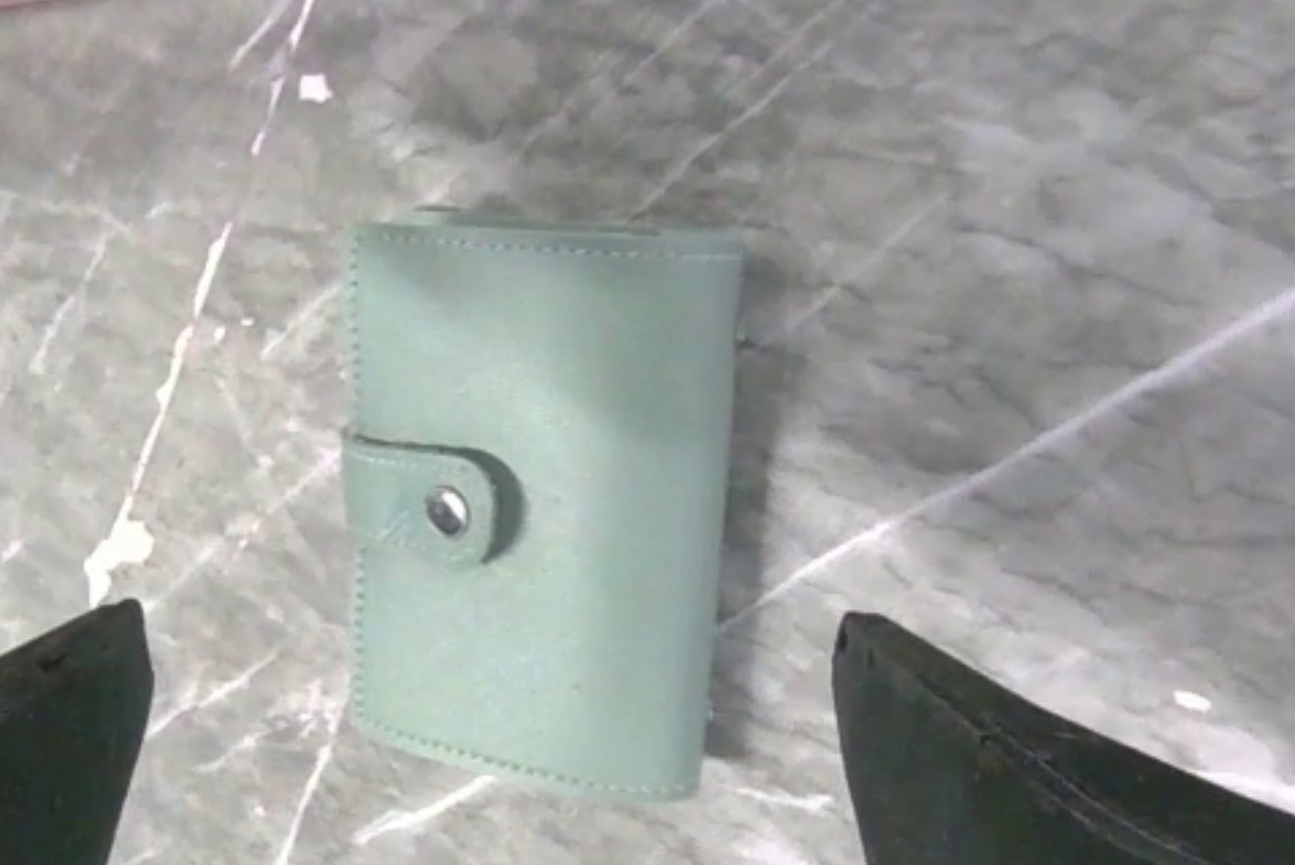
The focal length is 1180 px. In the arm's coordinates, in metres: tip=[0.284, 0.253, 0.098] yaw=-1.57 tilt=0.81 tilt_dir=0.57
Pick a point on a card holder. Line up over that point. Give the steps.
Card holder: at (537, 440)
Where the gripper would land: (703, 516)
Offset right in the image ≈ -0.028 m
Offset up in the image ≈ 0.013 m
Image right, in the arm's axes = (cos(yaw), sin(yaw)) = (cos(-1.57), sin(-1.57)) = (0.001, -1.000)
Image up, in the arm's axes = (-sin(yaw), cos(yaw)) = (1.000, 0.001)
Move = offset right · image right + offset up · image up = -0.028 · (0.001, -1.000) + 0.013 · (1.000, 0.001) = (0.013, 0.028) m
Goal = tip + move = (0.284, 0.253) + (0.013, 0.028) = (0.297, 0.281) m
Distance to move = √(0.013² + 0.028²) = 0.031 m
Already lined up (within 0.02 m)? 0.031 ≥ 0.02, so no
